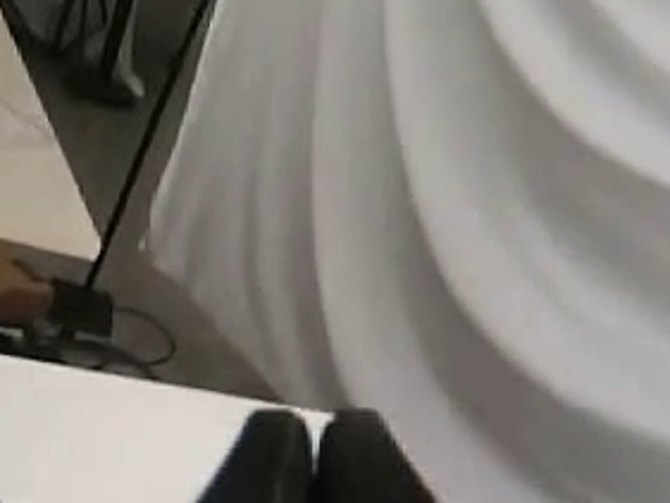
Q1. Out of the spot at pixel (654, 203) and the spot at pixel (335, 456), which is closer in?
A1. The spot at pixel (335, 456).

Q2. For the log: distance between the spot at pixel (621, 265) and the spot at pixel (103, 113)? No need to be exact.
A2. 3.1 m.

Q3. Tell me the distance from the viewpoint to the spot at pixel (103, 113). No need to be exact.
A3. 4.3 m.

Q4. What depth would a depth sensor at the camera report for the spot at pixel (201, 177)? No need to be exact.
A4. 2.4 m.

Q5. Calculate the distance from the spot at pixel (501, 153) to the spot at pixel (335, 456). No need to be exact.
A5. 1.6 m.

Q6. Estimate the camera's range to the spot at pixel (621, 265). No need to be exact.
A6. 1.6 m.

